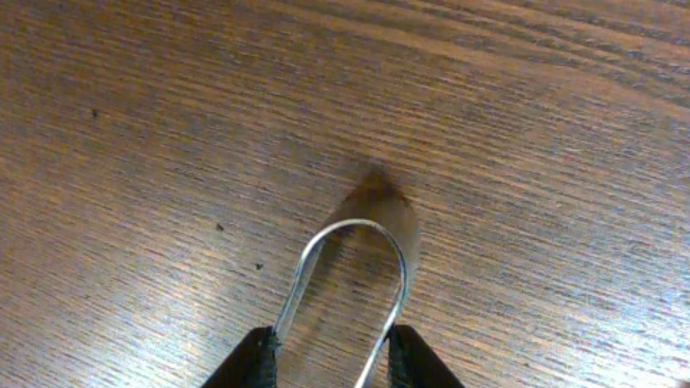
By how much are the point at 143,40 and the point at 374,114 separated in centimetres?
5.4

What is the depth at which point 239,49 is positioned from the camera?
0.320 feet

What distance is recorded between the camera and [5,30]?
109 mm

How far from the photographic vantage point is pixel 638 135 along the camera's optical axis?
0.086m

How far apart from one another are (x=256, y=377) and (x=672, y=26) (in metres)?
0.091

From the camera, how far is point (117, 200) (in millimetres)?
117

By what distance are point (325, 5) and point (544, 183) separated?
0.182ft

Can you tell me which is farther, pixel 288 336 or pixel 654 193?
pixel 288 336

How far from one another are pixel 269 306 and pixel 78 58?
0.246 ft

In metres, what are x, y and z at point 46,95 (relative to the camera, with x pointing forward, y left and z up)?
(0.112, 0.073, 0.024)

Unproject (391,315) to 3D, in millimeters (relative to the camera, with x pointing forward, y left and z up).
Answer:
(107, -11, -28)

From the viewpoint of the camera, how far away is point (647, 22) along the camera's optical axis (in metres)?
0.080

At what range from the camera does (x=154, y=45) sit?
102mm

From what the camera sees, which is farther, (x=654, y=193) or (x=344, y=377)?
(x=344, y=377)

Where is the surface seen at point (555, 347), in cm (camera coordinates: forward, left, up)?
(10.4, -4.6, -3.4)

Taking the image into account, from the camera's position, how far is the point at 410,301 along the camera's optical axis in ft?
0.354

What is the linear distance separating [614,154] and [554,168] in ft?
0.035

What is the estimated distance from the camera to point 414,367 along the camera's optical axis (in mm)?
74

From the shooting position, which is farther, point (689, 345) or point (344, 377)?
point (344, 377)

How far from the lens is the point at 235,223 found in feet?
0.367

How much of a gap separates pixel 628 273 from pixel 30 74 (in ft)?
0.468
